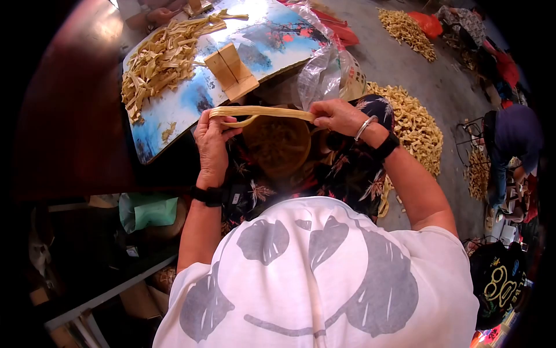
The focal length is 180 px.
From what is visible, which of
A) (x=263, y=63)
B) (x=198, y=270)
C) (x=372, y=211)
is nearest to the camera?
(x=198, y=270)

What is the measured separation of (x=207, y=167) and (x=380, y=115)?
0.406m

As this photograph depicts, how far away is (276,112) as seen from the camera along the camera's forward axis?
1.070 feet

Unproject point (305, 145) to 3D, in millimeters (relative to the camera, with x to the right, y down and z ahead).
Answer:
(94, -151, 595)

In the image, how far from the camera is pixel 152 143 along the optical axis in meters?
0.360

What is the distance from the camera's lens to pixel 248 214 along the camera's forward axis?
17.61 inches

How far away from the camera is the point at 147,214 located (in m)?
0.562

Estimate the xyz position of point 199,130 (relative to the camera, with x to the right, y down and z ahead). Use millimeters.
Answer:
(-145, -110, 298)

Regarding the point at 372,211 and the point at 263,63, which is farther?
the point at 372,211

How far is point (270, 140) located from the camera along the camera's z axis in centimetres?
69.0

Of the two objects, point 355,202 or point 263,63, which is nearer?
point 263,63

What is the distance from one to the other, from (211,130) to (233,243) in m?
0.199

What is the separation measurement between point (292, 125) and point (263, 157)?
169 mm

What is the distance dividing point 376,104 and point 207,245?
48.9 centimetres

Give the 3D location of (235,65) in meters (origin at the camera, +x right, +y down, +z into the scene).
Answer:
(-0.098, -0.289, 0.335)

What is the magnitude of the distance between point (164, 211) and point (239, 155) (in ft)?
1.418

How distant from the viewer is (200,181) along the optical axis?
30.2cm

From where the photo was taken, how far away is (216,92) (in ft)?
1.148

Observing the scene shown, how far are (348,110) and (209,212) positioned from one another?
12.19 inches

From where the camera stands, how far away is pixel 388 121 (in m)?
0.358

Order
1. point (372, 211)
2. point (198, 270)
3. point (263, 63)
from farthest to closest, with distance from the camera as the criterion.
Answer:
point (372, 211), point (263, 63), point (198, 270)

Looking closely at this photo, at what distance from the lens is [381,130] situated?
25.8 centimetres
